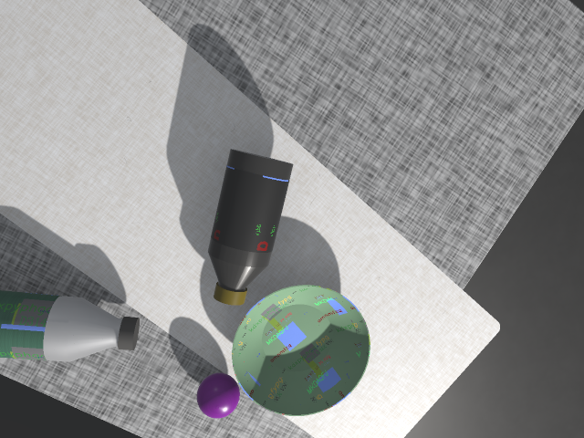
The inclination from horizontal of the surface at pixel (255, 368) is 42°.
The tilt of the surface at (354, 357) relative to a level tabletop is 47°.
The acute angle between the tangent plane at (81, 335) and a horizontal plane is 27°.
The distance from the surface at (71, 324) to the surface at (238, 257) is 6.1 in.
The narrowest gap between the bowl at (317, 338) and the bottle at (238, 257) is 0.3 in.
